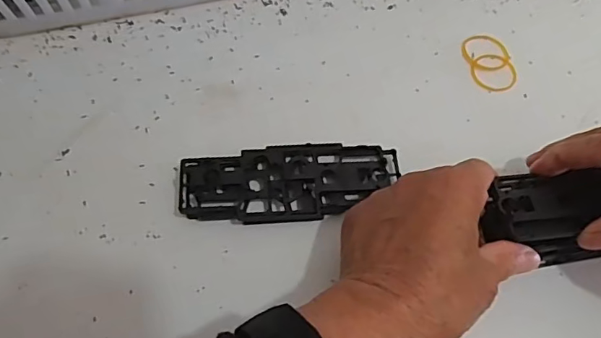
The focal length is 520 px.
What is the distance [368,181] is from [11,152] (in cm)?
22.0

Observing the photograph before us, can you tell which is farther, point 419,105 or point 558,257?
point 419,105

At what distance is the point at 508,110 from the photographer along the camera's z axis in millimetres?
347

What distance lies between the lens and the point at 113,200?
12.11 inches

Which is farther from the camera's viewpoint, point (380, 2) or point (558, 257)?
point (380, 2)

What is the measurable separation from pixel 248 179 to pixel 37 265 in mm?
127

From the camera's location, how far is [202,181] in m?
0.30

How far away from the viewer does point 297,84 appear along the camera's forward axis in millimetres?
346

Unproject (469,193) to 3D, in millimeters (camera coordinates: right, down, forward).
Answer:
(77, 11, 236)

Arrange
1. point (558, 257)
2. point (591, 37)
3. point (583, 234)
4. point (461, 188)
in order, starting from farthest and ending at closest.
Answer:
1. point (591, 37)
2. point (558, 257)
3. point (583, 234)
4. point (461, 188)

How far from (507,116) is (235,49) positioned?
190mm

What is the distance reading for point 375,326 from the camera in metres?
0.20

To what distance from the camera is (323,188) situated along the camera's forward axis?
306 mm

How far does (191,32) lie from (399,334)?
0.26 metres

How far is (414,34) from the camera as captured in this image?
369 mm

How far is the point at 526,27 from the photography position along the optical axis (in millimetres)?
376

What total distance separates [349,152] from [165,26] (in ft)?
0.53

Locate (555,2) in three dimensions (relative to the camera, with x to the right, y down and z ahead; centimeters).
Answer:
(19.2, -12.5, 38.9)

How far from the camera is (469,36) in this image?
36.9 cm

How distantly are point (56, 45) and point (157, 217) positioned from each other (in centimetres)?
14.9

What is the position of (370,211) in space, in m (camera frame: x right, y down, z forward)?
(0.035, 0.021, 0.257)

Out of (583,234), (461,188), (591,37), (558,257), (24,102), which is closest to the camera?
(461,188)

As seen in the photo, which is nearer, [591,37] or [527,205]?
[527,205]
